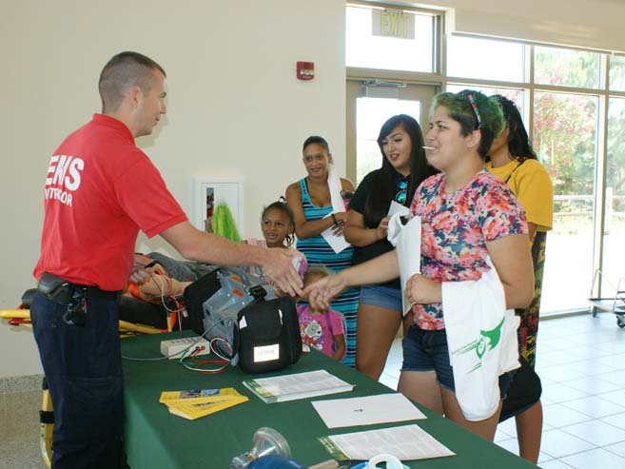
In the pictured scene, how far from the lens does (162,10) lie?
4.54 metres

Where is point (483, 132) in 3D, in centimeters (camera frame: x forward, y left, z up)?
(198, -57, 34)

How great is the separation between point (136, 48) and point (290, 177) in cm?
157

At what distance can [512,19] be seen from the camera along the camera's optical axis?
6.05m

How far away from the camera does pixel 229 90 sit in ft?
15.8

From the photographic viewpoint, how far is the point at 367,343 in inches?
113

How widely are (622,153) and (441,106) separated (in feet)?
20.5

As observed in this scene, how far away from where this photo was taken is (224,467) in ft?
4.62

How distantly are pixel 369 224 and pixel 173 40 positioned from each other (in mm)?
2495

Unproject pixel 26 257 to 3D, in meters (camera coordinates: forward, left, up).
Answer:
(4.32, 2.06, -0.16)

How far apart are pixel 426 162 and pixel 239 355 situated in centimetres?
145

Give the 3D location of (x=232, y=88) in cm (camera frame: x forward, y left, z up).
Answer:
(483, 64, 117)

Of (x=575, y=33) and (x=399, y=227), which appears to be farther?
(x=575, y=33)

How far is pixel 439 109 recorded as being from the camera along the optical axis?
6.60 ft

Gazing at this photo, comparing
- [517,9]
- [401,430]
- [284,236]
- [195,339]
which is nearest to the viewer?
[401,430]

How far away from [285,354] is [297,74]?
3.40 m

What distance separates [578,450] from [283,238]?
2074mm

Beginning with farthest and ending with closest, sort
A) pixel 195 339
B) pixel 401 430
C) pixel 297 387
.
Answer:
pixel 195 339
pixel 297 387
pixel 401 430

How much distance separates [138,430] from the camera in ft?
5.98

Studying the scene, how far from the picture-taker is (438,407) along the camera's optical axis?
2113 mm

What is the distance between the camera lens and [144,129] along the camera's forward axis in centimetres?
222

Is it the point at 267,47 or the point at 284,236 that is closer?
the point at 284,236

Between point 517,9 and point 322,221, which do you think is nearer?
point 322,221
